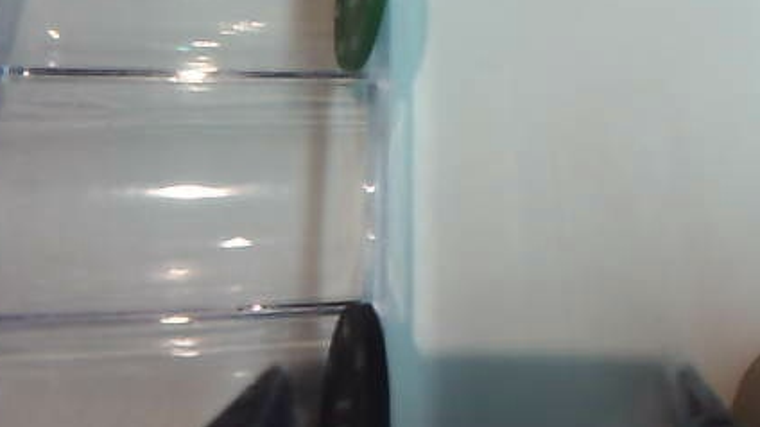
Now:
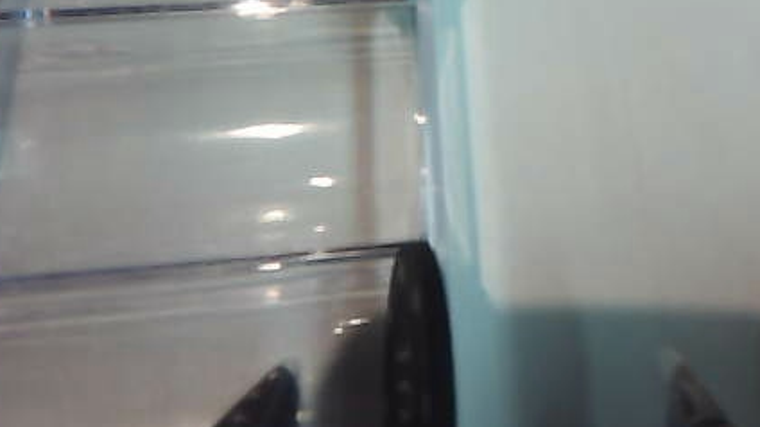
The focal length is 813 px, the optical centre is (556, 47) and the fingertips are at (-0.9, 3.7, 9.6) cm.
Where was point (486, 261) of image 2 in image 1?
[419, 315]
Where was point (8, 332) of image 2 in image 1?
out of view
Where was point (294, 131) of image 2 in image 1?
[251, 190]
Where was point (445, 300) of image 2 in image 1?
[384, 355]
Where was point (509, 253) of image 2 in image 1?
[441, 309]
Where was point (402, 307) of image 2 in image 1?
[344, 361]
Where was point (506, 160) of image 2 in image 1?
[444, 226]
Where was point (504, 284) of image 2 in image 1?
[434, 338]
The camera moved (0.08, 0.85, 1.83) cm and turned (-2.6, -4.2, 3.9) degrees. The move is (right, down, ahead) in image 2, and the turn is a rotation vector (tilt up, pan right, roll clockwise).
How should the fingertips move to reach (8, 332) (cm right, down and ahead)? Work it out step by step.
Match in image 1: out of view, so can't triangulate
Estimated depth ≈ 11.7 cm
Right of the camera = (x − centre x) × depth ÷ focal length = (8 − 556) × 11.7 ÷ 813 = -7.9 cm
Down from the camera = (y − centre y) × depth ÷ focal length = (332 − 47) × 11.7 ÷ 813 = 4.1 cm
From the fingertips = (right, down, depth) − fingertips = (-7.9, 4.1, 11.7) − (-0.9, 3.7, 9.6) = (-7.0, 0.4, 2.1) cm
If I closed now, would that point be between the fingertips? no
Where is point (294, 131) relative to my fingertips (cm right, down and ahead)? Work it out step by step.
Match in image 1: (251, 190)
Lens distortion: small
Without the rotation = (251, 190) rotated by (2.6, 4.2, -3.9) degrees = (328, 167)
Shift in y = 167 − 131 = 36 px
Pixels from centre = 167 − 47 = 120 px
Depth = (focal length × move down − pixels from centre × move ahead) ÷ shift = (813 × 0.85 − 120 × 1.83) ÷ 36 = (691.05 − 219.6) ÷ 36 = 471.45 ÷ 36 = 13.1 cm
Right of the camera = (x − centre x) × depth ÷ focal length = (294 − 556) × 13.1 ÷ 813 = -4.2 cm
Down from the camera = (y − centre y) × depth ÷ focal length = (131 − 47) × 13.1 ÷ 813 = 1.4 cm
From the fingertips = (right, down, depth) − fingertips = (-4.2, 1.4, 13.1) − (-0.9, 3.7, 9.6) = (-3.3, -2.3, 3.5) cm
If I closed now, would that point be between the fingertips? no
